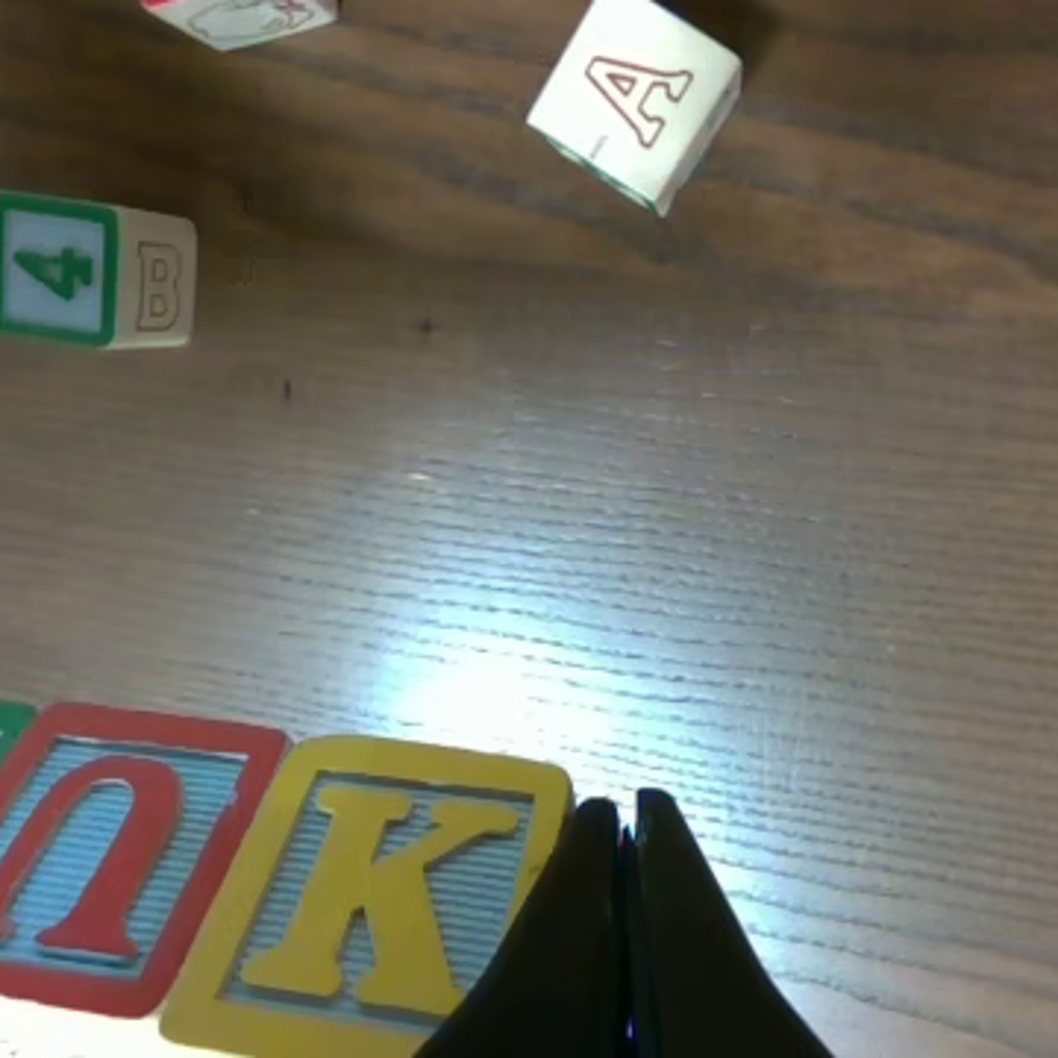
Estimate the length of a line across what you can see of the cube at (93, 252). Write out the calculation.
True size ~ 2.8 cm
Edge pixels: (81, 341), (100, 204)
Size in pixels = sqrt((100 - 81)**2 + (341 - 204)**2) = 138 px
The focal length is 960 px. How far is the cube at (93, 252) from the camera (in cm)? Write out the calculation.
Depth = focal length * true size / size in pixels = 960 * 2.8 / 138 = 19.5 cm
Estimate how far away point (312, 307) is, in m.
0.22
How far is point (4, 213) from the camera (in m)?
0.20
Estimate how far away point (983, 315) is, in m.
0.20
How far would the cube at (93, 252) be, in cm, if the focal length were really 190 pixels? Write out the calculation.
Depth = focal length * true size / size in pixels = 190 * 2.8 / 138 = 3.9 cm
